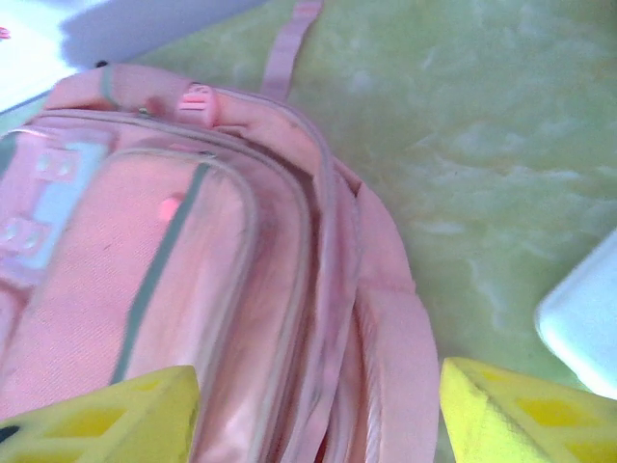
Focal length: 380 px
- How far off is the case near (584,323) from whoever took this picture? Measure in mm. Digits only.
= 164
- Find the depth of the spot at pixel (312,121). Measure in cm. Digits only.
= 29
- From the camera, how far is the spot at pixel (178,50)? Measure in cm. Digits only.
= 38
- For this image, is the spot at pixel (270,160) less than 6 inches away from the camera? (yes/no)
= no
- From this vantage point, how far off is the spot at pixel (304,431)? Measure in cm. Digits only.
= 16
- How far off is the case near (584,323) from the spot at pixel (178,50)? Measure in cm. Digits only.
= 40
